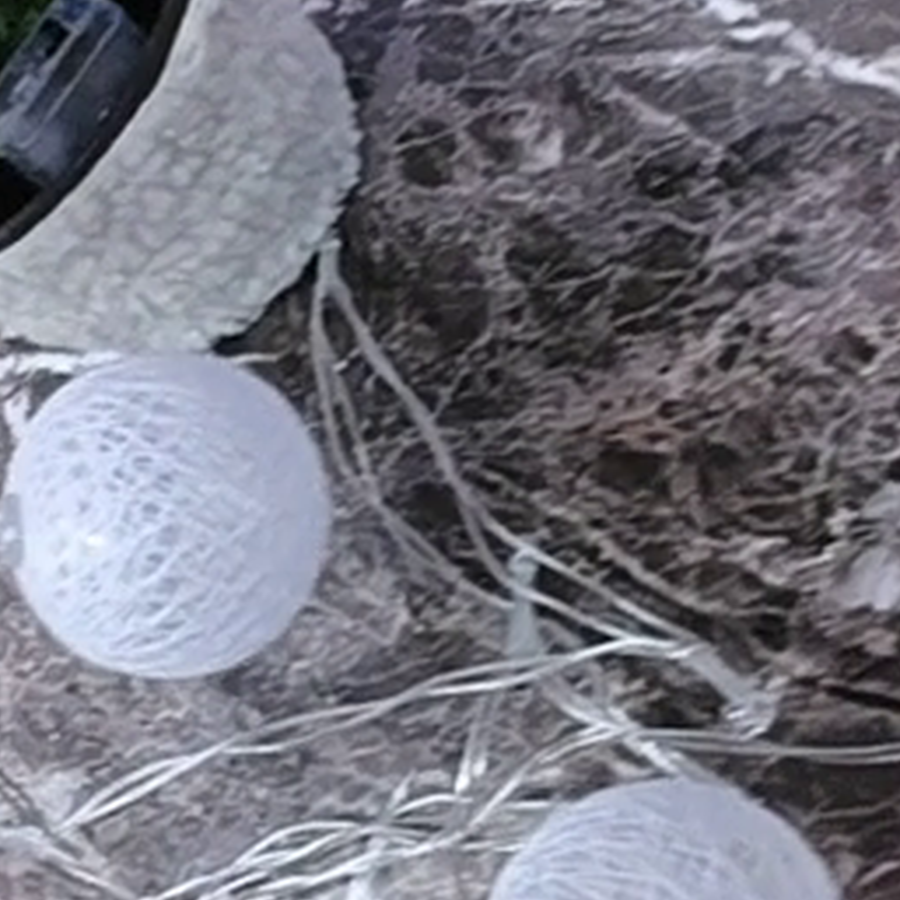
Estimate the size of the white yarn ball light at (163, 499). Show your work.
Real span: about 4.6 cm
Edges: (129, 363), (207, 672)
Apparent span = sqrt((207 - 129)^2 + (672 - 363)^2) = 319 px
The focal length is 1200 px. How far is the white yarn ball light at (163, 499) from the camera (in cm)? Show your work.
Distance from the camera = focal length * real span / apparent span = 1200 * 4.6 / 319 = 17.3 cm
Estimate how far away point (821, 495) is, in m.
0.19
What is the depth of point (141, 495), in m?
0.16
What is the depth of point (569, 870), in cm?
15.5
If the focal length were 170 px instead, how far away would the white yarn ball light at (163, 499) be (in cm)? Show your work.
Distance from the camera = focal length * real span / apparent span = 170 * 4.6 / 319 = 2.5 cm
